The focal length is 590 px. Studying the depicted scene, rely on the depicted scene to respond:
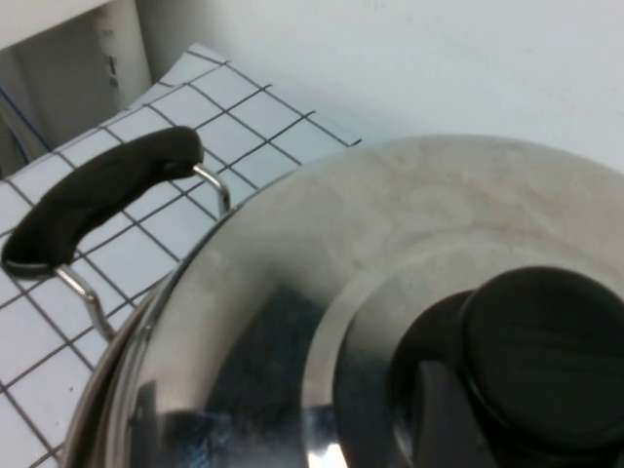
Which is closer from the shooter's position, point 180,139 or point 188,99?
point 180,139

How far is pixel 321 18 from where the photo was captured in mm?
460

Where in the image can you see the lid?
(322, 254)

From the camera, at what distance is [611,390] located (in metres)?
0.110

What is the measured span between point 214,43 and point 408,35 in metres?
0.232

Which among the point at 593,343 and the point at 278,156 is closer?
the point at 593,343

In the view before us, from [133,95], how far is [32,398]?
0.394 metres

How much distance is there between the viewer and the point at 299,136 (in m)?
0.506

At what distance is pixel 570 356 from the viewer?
11.5 cm

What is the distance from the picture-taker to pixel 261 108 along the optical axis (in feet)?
1.726

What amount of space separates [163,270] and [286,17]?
0.778ft

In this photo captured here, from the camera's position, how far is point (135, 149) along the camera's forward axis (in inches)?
8.80

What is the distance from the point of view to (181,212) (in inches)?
16.74

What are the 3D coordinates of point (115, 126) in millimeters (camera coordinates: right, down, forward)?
(-166, -103, 507)

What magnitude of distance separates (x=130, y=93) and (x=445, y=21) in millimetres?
374

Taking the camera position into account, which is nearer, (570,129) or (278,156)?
(570,129)

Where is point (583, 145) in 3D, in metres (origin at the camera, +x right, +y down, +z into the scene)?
(0.172, -0.063, 0.375)

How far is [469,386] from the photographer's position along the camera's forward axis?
0.113 m
